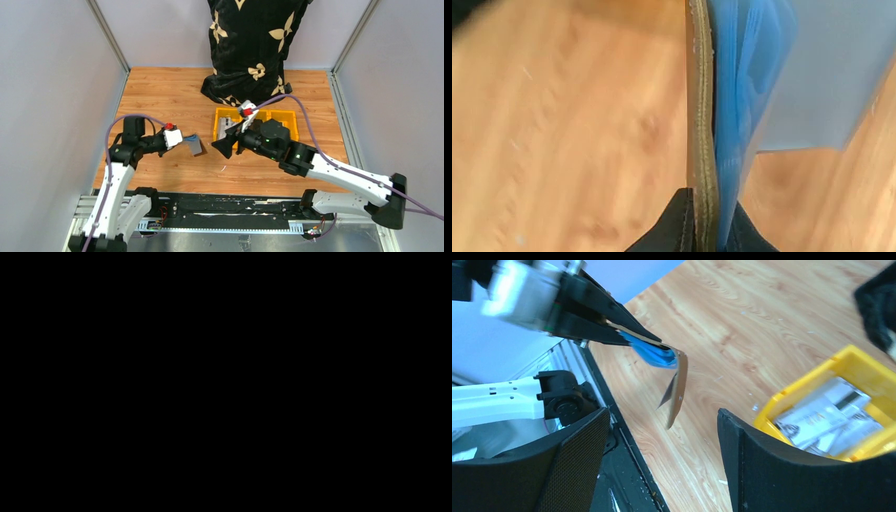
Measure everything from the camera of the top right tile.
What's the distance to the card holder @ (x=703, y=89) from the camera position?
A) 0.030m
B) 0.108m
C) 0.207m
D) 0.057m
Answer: B
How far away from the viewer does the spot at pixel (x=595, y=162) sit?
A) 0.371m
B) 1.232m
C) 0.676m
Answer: A
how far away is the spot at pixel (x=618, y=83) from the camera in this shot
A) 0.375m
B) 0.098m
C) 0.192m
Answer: A
